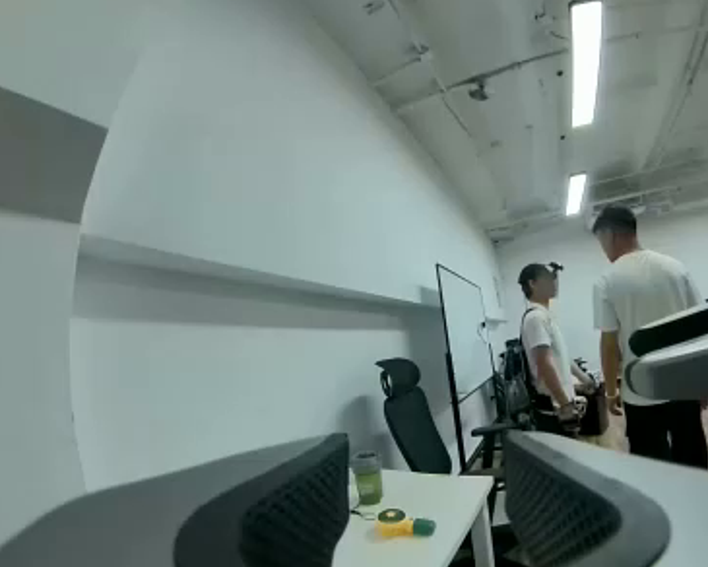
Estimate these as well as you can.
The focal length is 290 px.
Tell me the distance between the fan seen at <392, 525> and point <258, 202>.
Answer:
About 0.99 meters
How far is the fan seen at <392, 525> from me, looking through this camera?
Answer:
About 0.55 meters
Is point <421, 169> out past 4.9 meters from the camera? Write 1 for yes and 0 for no.
Answer:
0
quick q: point <247, 313> under 0.4 meters from the cam? Write 1 for yes and 0 for no.
Answer:
0
Estimate the distance between the camera and point <258, 202>.
Answer:
About 0.97 meters
Estimate the distance that separates point <303, 144> and point <454, 82>.
Answer:
About 1.49 meters
Point <592, 420> — depth?
Answer:
About 2.08 meters
